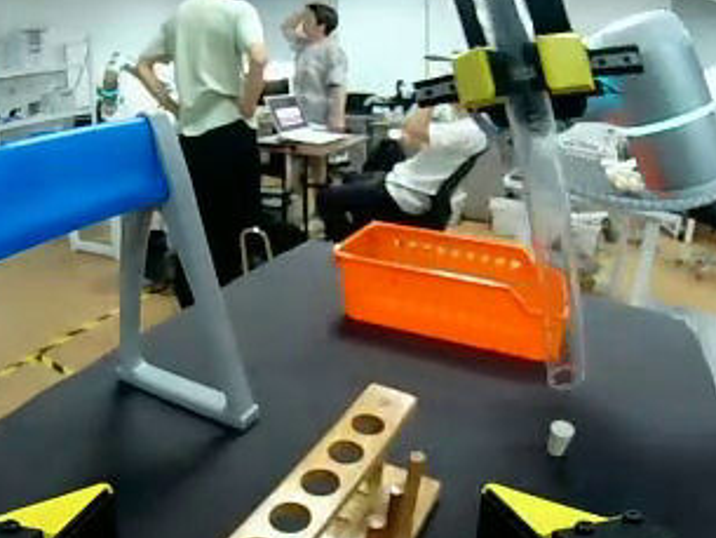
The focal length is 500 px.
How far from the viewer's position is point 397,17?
16.743ft

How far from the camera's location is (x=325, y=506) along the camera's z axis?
24.0 cm

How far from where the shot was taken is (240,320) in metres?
0.613

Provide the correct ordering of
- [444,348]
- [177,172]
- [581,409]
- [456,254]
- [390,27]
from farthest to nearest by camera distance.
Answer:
[390,27]
[456,254]
[444,348]
[581,409]
[177,172]

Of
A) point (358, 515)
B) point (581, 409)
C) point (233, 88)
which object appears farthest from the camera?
point (233, 88)

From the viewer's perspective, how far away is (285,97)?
112.14 inches

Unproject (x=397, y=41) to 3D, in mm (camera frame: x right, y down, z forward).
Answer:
(504, -2562, 5205)

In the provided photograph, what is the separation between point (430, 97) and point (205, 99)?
1635 mm

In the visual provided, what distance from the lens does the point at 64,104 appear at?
162.16 inches

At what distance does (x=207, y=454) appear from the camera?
0.383 m

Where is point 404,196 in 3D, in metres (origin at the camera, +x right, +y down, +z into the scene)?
(0.236, -0.361, 2.459)

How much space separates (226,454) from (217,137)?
1.563 m

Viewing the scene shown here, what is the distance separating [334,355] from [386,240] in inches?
8.87

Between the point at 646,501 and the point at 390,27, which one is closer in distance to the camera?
the point at 646,501

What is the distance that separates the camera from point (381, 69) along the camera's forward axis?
539.3 centimetres

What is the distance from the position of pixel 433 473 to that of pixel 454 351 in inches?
8.13

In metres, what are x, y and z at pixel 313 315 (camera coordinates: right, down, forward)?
(-0.056, 0.060, 0.633)

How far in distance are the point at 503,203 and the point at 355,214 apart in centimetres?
153.2

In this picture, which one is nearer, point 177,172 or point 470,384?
point 177,172

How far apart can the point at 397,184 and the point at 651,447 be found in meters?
2.140

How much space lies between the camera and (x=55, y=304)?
234.4 cm

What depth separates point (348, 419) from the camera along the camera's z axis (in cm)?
31.1

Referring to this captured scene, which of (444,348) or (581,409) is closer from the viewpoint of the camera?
(581,409)
